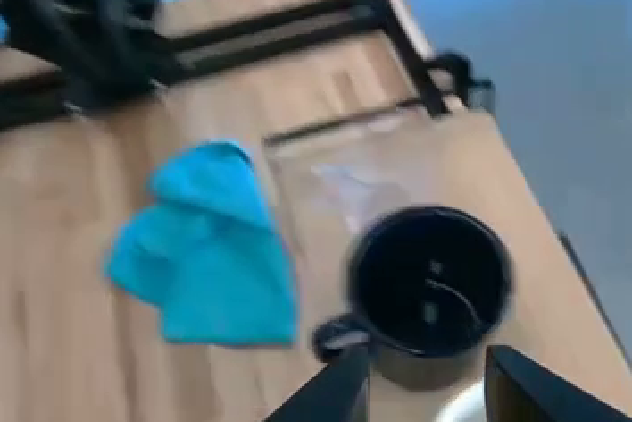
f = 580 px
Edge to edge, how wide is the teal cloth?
It's about 17.1 centimetres across.
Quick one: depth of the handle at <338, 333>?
The depth is 35.7 centimetres.
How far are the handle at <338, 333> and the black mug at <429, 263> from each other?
My estimate is 7.9 centimetres.
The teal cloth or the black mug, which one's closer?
The closer one is the black mug.
